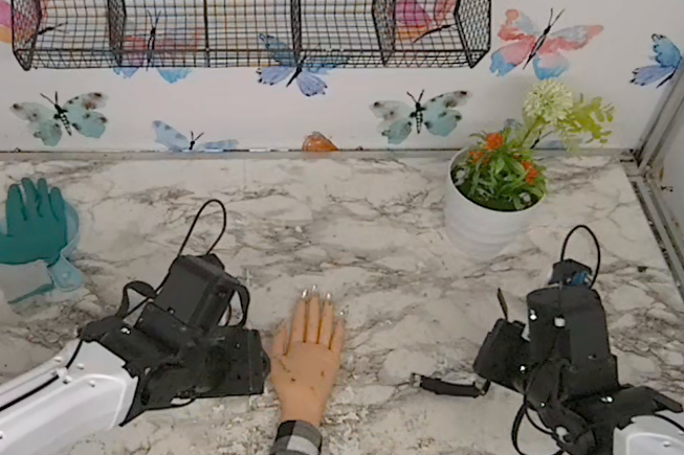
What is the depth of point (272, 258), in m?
1.119
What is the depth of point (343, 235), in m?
1.142
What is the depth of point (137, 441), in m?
0.935
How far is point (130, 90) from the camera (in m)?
1.186
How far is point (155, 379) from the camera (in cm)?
63.8
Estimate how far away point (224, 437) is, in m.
0.939
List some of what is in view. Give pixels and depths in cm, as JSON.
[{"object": "potted plant white pot", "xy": [498, 179], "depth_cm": 99.8}, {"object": "green rubber glove", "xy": [43, 224], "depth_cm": 114.1}]
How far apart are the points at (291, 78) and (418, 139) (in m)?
0.236
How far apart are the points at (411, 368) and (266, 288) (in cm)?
22.0
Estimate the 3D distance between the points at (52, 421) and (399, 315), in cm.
61.3
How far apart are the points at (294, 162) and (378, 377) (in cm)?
38.8
